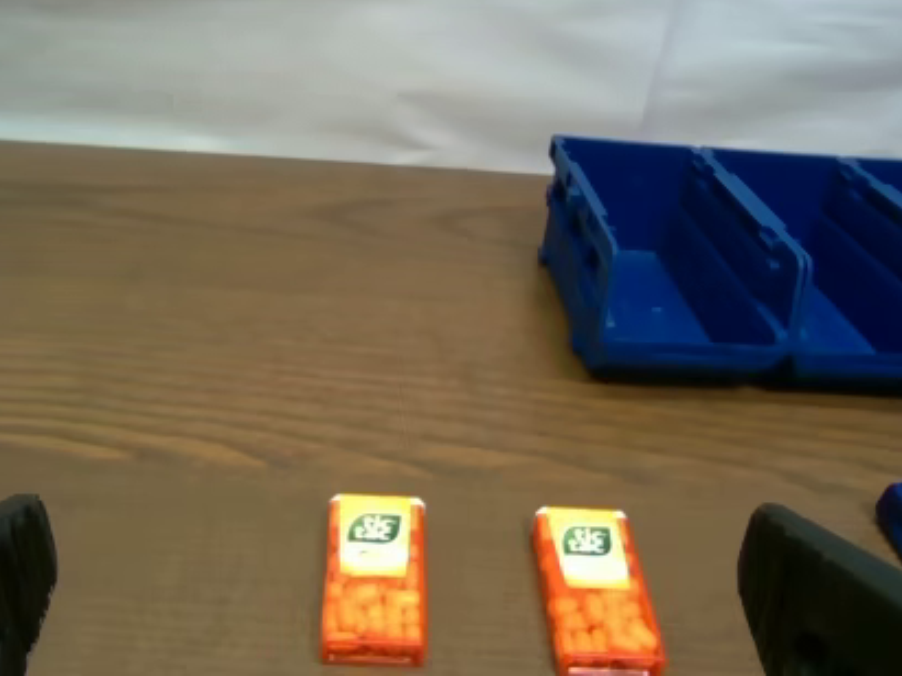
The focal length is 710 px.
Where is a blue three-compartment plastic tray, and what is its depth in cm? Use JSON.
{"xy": [808, 268], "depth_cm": 34.8}
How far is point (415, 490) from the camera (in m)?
0.313
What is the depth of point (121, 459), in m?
0.318
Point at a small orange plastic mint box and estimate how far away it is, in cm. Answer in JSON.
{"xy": [376, 580], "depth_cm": 25.9}
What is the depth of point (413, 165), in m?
0.609
